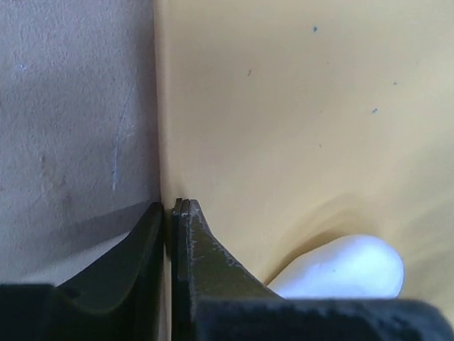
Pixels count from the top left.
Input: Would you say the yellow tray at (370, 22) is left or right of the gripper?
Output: right
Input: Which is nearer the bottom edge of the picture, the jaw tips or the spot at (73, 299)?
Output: the spot at (73, 299)
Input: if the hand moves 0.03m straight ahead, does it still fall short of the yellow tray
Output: yes
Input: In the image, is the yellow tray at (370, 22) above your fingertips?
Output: yes
